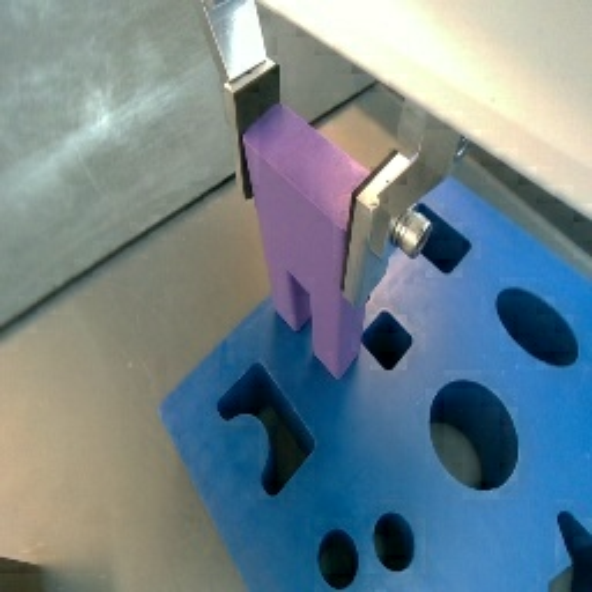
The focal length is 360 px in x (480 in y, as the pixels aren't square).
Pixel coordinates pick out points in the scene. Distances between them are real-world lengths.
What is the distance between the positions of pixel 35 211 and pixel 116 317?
0.10 m

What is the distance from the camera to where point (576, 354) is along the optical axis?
7.71 inches

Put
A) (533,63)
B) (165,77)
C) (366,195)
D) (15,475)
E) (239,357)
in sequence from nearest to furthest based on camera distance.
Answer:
(533,63)
(366,195)
(239,357)
(15,475)
(165,77)

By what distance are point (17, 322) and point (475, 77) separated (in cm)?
35.0

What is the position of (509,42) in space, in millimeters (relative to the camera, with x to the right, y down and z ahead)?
(39, -34, 63)

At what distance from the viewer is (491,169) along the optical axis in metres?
0.33

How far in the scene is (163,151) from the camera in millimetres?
324

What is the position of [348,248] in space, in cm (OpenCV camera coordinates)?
(1.9, -1.2, 12.0)

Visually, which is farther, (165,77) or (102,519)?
(165,77)

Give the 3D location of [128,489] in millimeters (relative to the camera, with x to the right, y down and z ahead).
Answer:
(-104, 94, 232)

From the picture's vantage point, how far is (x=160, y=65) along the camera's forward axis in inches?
12.61

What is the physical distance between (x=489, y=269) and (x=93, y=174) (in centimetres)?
31.0

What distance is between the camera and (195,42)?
1.081 feet

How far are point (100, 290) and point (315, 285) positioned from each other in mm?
230

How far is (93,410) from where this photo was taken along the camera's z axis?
10.13 inches

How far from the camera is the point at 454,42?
69mm

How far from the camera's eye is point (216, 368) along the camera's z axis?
20.9 centimetres

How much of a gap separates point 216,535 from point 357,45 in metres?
0.21

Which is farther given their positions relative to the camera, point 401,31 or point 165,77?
point 165,77

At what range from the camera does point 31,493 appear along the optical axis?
235 millimetres

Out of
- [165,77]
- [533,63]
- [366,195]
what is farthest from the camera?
[165,77]

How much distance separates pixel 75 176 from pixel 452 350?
0.31 meters

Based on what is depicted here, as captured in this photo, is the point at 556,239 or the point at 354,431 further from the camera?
the point at 556,239
